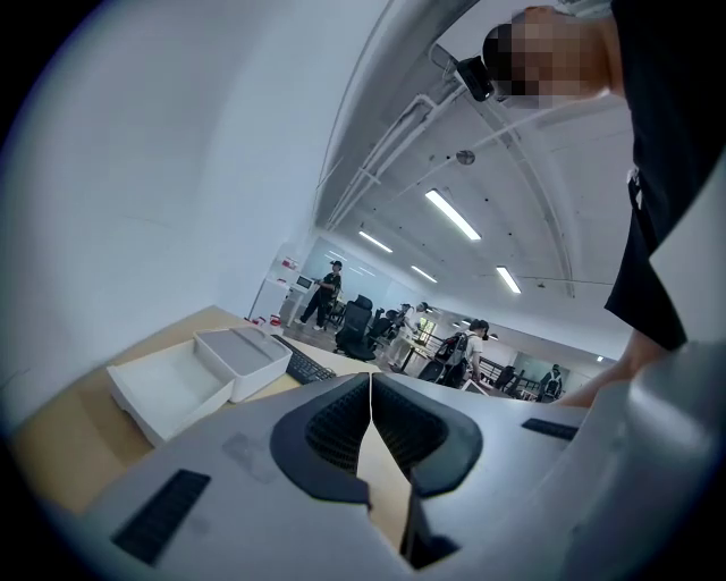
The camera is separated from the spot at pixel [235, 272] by 0.83 m.
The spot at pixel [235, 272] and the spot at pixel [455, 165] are 3.14 m apart.
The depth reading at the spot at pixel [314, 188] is 1.83 m.
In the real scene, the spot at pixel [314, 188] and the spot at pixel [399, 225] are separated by 3.62 m, point to point.
